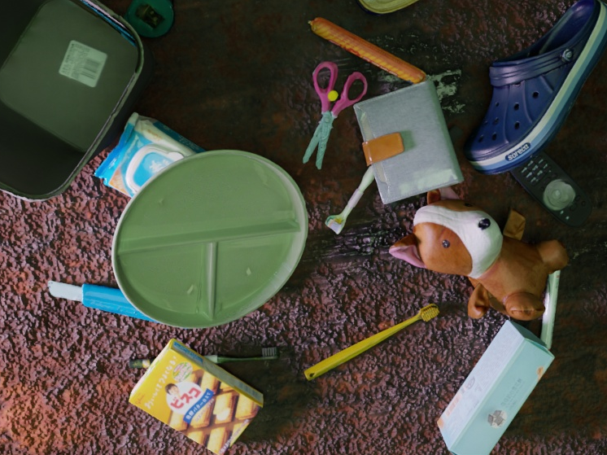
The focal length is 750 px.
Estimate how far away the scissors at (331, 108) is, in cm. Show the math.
Edge pixels: (355, 71), (319, 169)
Actual size parallel to the image plane ≈ 12.9 cm
Size in the image = √((355 − 319)² + (169 − 71)²) = 104 px
Depth = focal length × actual size ÷ size in the image = 750 × 12.9 ÷ 104 = 93.0 cm
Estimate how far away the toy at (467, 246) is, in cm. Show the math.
Edge pixels: (392, 245), (540, 317)
Actual size parallel to the image plane ≈ 20.0 cm
Size in the image = √((540 − 392)² + (317 − 245)²) = 165 px
Depth = focal length × actual size ÷ size in the image = 750 × 20.0 ÷ 165 = 90.9 cm
